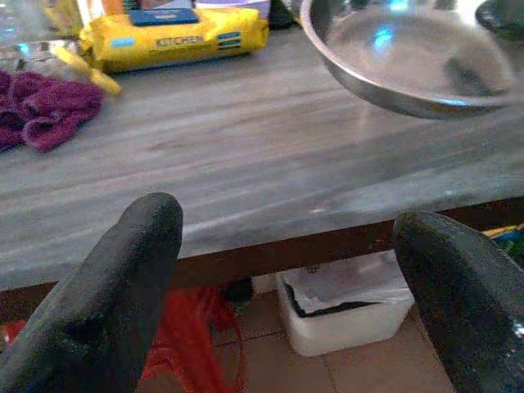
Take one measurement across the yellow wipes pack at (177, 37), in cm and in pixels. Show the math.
True size: about 24.7 cm
Endpoints: (82, 46), (268, 30)
Size in the image = sqrt((268 - 82)^2 + (46 - 30)^2) = 187 px
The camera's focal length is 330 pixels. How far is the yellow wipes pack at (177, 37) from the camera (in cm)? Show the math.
Distance from the camera = focal length * true size / size in the image = 330 * 24.7 / 187 = 43.6 cm
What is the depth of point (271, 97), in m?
0.33
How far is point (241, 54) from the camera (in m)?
0.45
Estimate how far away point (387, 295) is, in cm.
73.2
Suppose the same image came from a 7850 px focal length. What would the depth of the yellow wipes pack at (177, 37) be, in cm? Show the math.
Distance from the camera = focal length * true size / size in the image = 7850 * 24.7 / 187 = 1036.9 cm
